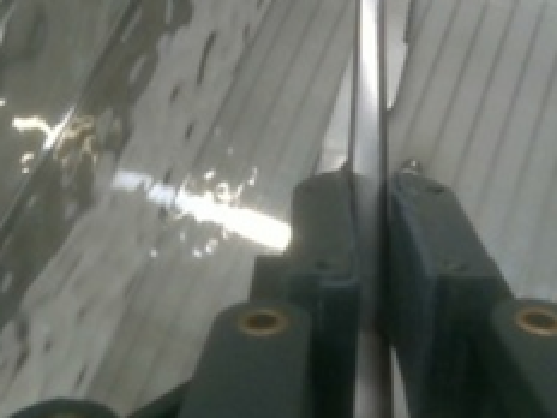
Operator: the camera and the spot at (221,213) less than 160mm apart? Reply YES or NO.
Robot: NO
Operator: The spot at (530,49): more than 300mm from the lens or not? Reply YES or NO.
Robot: NO
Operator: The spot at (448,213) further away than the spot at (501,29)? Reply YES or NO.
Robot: NO
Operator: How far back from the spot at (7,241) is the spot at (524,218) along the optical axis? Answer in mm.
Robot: around 51mm
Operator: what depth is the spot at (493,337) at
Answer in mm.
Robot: around 67mm
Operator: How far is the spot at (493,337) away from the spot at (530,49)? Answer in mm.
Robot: around 180mm
